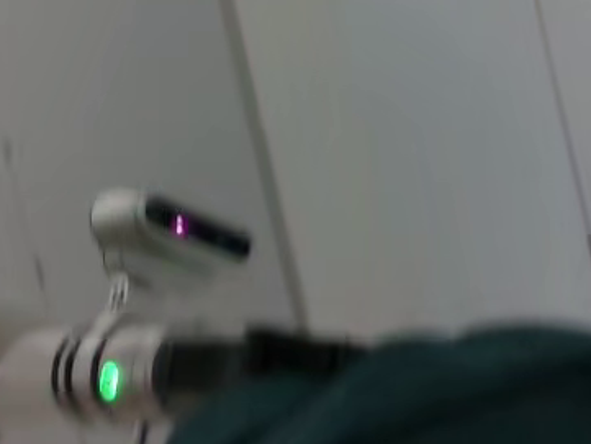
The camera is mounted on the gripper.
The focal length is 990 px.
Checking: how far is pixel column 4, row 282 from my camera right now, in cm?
Roughly 146.6 centimetres from the viewpoint.

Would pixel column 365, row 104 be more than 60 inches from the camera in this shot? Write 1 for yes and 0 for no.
0

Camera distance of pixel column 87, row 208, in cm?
Roughly 148.4 centimetres from the viewpoint.

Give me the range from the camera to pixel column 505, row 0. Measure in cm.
The depth is 84.0 centimetres.

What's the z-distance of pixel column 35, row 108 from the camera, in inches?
It's 57.7 inches away.

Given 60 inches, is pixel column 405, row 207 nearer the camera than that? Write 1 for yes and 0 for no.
1

